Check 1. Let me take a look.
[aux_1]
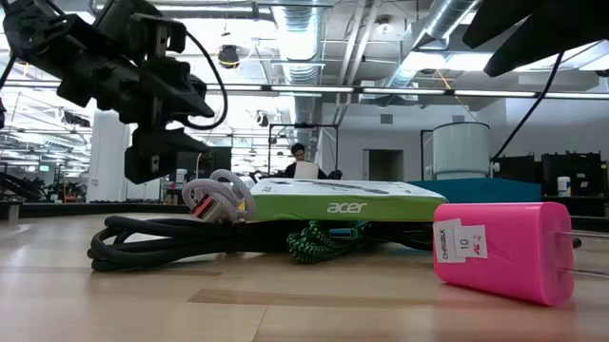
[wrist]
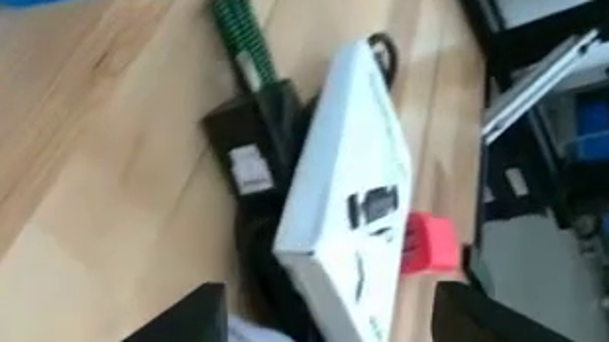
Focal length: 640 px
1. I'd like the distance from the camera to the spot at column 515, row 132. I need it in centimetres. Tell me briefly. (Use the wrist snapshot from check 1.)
74.8 cm or so.
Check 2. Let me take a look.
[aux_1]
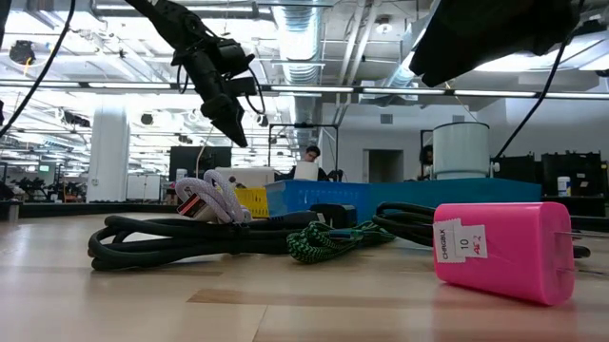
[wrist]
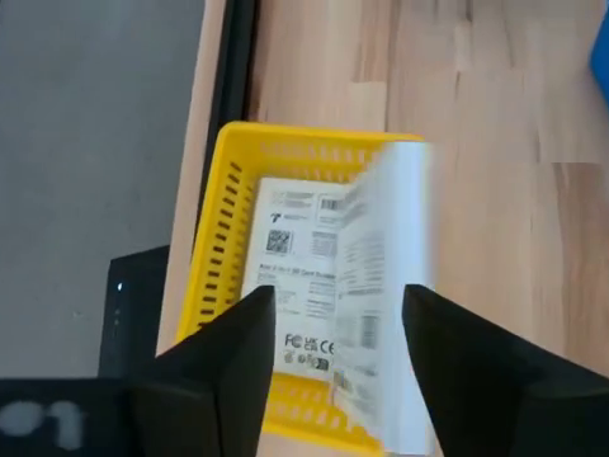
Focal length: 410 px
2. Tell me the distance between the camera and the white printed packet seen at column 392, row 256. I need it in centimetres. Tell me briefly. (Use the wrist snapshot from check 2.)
19.8 cm.
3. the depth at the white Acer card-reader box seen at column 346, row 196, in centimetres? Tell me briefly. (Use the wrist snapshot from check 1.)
Approximately 24.1 cm.
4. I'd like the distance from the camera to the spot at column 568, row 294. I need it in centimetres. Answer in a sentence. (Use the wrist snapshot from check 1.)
The spot at column 568, row 294 sits about 385.0 cm away.
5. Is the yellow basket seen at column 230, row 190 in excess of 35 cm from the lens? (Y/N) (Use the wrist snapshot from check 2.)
N
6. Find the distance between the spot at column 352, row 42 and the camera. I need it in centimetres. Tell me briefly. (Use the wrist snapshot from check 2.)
About 28.6 cm.
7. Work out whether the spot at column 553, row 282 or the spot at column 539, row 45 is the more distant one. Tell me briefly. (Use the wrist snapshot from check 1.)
The spot at column 553, row 282, I'd say.
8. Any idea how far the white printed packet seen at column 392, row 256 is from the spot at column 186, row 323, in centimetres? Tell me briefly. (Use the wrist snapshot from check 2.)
~11.0 cm
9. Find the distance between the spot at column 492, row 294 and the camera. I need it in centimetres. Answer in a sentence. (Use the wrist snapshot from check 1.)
I'd say 50.4 cm.
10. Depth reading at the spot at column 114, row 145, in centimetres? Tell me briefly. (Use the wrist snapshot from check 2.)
133.7 cm.
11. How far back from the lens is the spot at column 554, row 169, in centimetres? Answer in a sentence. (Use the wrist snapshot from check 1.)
The camera is 79.2 cm from the spot at column 554, row 169.
